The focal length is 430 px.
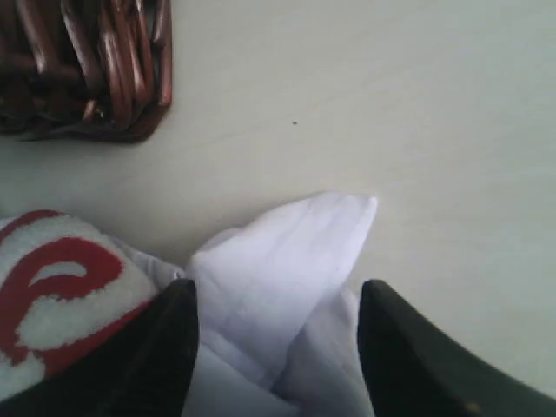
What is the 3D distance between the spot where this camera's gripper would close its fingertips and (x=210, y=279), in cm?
2.8

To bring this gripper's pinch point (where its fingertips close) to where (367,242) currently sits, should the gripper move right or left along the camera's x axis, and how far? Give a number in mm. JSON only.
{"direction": "right", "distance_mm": 31}

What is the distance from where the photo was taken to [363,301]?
11.3 cm

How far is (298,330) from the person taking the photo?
5.52 inches

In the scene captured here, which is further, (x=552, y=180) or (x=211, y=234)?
(x=211, y=234)

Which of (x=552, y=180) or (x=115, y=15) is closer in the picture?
(x=552, y=180)

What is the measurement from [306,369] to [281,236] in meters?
0.043

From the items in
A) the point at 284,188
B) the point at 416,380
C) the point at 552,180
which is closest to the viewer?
the point at 416,380

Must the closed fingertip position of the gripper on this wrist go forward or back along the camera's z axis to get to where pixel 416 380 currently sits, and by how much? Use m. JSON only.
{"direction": "back", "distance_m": 0.042}

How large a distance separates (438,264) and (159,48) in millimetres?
137

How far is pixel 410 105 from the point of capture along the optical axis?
132 millimetres

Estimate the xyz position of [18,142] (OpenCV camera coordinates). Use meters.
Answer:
(-0.151, -0.029, 0.252)

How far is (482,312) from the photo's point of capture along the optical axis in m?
0.127

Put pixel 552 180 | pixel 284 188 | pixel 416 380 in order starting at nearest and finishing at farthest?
1. pixel 416 380
2. pixel 552 180
3. pixel 284 188

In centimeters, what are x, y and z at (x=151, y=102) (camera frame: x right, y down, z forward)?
(-5.3, -3.7, 18.2)

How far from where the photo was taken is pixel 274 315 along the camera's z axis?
13.9cm

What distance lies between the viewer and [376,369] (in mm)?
103

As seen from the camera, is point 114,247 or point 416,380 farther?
point 114,247

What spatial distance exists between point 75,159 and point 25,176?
48 mm

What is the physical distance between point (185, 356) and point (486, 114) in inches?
4.07

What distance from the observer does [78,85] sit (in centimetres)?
15.4

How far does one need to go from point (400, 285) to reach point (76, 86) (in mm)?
132

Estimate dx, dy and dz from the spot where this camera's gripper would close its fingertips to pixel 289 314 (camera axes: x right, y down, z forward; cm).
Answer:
(0.5, 0.8, 2.0)

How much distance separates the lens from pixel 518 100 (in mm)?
117

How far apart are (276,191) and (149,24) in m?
0.088

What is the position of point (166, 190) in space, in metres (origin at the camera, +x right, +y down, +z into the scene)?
(-0.050, 0.000, 0.194)

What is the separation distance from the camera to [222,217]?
0.583 ft
